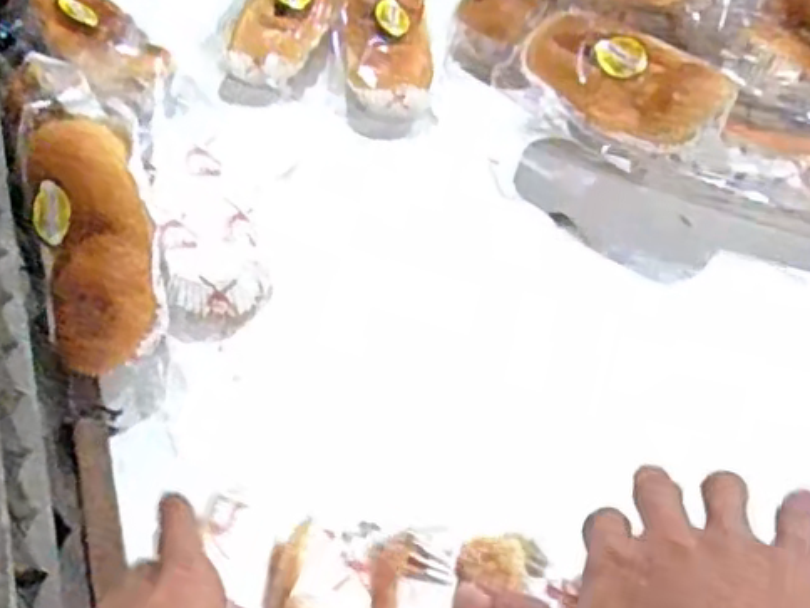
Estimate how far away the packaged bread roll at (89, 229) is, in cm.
53.4
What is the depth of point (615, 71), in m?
0.588
